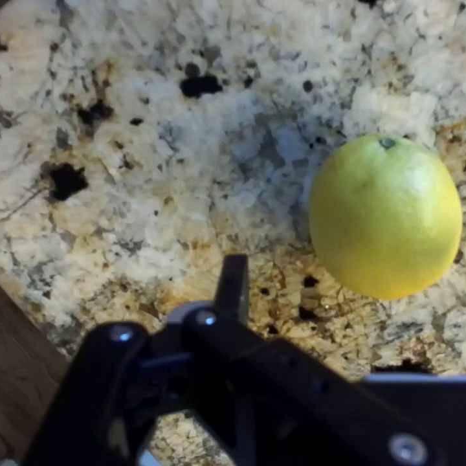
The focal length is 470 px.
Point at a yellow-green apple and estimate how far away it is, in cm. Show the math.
Pixel: (385, 217)
Endpoints: (385, 134), (385, 299)
Span in the image = 299 − 134 = 165 px
Real span ≈ 6.1 cm
Depth = focal length × real span ÷ span in the image = 470 × 6.1 ÷ 165 = 17.4 cm
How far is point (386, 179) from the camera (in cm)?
16.1
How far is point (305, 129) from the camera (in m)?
0.206
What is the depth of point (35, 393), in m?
1.423
